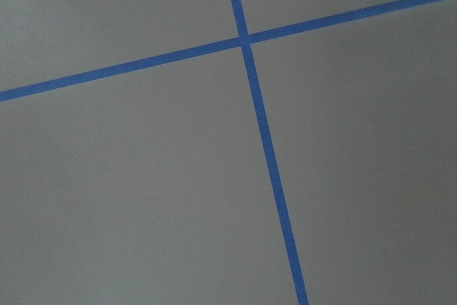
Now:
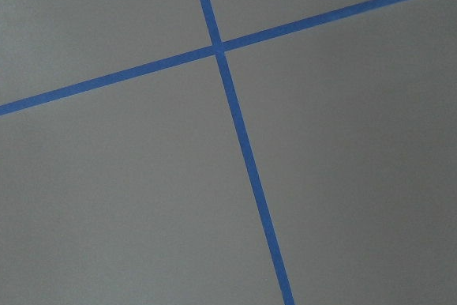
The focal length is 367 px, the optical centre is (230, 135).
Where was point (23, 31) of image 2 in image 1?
[53, 13]
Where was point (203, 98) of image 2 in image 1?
[227, 89]
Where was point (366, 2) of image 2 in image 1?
[394, 2]
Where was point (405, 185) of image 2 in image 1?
[423, 185]
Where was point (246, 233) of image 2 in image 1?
[263, 224]
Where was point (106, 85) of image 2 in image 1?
[132, 71]
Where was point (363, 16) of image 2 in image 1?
[390, 16]
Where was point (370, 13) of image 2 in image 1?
[397, 13]
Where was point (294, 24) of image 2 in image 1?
[321, 20]
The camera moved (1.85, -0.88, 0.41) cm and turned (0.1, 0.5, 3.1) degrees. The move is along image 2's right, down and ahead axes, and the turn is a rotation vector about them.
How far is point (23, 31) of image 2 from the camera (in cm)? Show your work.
In image 1: (53, 13)
Lens distortion: small
Without the rotation = (53, 13) rotated by (-0.1, -0.5, -3.1) degrees = (43, 23)
Parallax in x = 43 − 23 = 20 px
Pixels from centre = 43 − 230 = -187 px
Depth = (focal length × move right − pixels from centre × move ahead) ÷ parallax = (367 × 1.85 − (-187) × 0.41) ÷ 20 = (678.95 − (-76.67)) ÷ 20 = 755.62 ÷ 20 = 37.8 cm
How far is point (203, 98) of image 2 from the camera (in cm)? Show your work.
In image 1: (227, 89)
Lens distortion: small
Without the rotation = (227, 89) rotated by (-0.1, -0.5, -3.1) degrees = (221, 90)
Parallax in x = 221 − 203 = 18 px
Pixels from centre = 221 − 230 = -9 px
Depth = (focal length × move right − pixels from centre × move ahead) ÷ parallax = (367 × 1.85 − (-9) × 0.41) ÷ 18 = (678.95 − (-3.69)) ÷ 18 = 682.64 ÷ 18 = 37.9 cm
